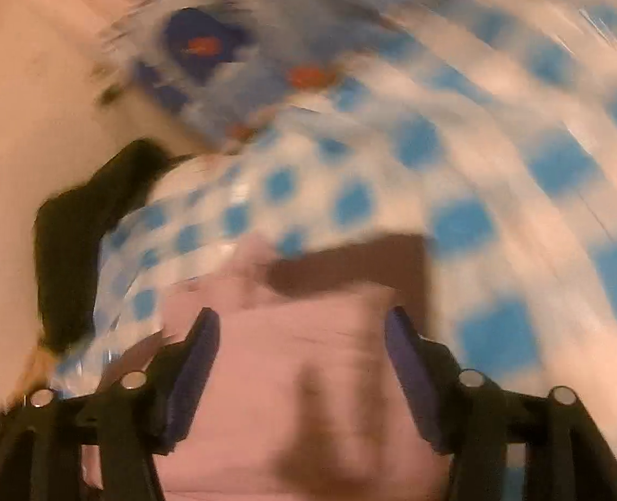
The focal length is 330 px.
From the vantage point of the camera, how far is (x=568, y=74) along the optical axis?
21.3 centimetres

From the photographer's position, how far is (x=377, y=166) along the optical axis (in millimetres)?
368

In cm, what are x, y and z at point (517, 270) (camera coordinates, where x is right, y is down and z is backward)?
(14.3, 1.6, -19.7)

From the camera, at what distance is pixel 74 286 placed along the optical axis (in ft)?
2.294

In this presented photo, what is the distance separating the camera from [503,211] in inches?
8.89

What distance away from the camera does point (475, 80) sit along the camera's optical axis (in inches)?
12.37

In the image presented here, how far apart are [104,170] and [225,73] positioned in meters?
0.456

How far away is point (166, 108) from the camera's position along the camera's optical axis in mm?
748

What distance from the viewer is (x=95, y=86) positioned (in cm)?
87.8

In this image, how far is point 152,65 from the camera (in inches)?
26.83

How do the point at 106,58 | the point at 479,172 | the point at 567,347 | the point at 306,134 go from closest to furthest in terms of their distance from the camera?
1. the point at 567,347
2. the point at 479,172
3. the point at 306,134
4. the point at 106,58

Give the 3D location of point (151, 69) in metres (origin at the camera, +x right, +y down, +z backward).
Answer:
(-0.398, -0.453, -0.685)

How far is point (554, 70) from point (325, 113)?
0.329 meters

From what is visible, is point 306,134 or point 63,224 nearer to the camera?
point 306,134

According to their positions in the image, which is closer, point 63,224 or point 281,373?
point 281,373

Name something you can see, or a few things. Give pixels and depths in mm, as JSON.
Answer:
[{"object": "pink cloth", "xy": [301, 357], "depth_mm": 259}]

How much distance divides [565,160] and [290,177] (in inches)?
14.96

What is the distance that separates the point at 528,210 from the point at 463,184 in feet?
0.222
